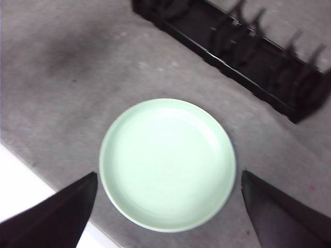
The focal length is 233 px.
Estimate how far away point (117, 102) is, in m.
0.418
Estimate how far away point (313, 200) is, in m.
0.376
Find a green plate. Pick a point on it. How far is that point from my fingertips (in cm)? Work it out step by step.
Where the fingertips would meet: at (171, 179), depth ≈ 12.3 cm
Green plate: at (167, 162), depth ≈ 37.6 cm
Ahead = object depth - fingertip depth = 37.6 - 12.3 = 25.3 cm
Right of the fingertips ≈ -0.4 cm
Down from the fingertips ≈ 3.5 cm
Distance = √(ahead² + right² + down²) = √(25.3² + (-0.4)² + 3.5²) = 25.5 cm
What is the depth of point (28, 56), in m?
0.440
